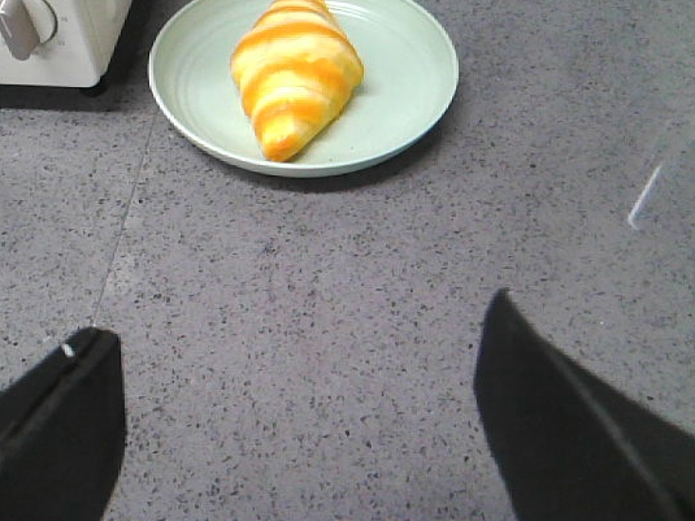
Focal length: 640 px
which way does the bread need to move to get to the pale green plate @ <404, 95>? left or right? right
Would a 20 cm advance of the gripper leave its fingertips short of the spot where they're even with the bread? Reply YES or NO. YES
